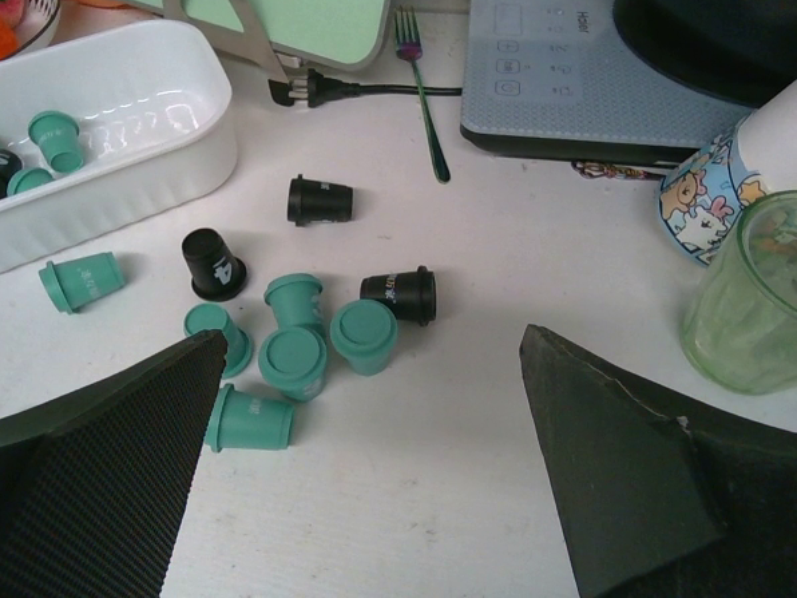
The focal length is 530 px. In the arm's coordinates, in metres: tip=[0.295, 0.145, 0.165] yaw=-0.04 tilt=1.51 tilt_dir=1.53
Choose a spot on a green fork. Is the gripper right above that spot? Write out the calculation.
Green fork: pixel (420, 90)
Spot straight below the gripper: (387, 491)
Offset right in the picture: about 0.035 m
Offset up in the picture: about 0.323 m
Picture right, in the arm's axes = (cos(yaw), sin(yaw)) = (cos(-0.04), sin(-0.04)) = (0.999, -0.040)
Picture up, in the arm's axes = (-sin(yaw), cos(yaw)) = (0.040, 0.999)
Move = offset right * picture right + offset up * picture up = 0.035 * (0.999, -0.040) + 0.323 * (0.040, 0.999) = (0.048, 0.321) m
New position = tip + move = (0.295, 0.145) + (0.048, 0.321) = (0.343, 0.466) m
Length of the move = sqrt(0.048^2 + 0.321^2) = 0.325 m
Lined up (within 0.02 m)? 0.325 >= 0.02, so no
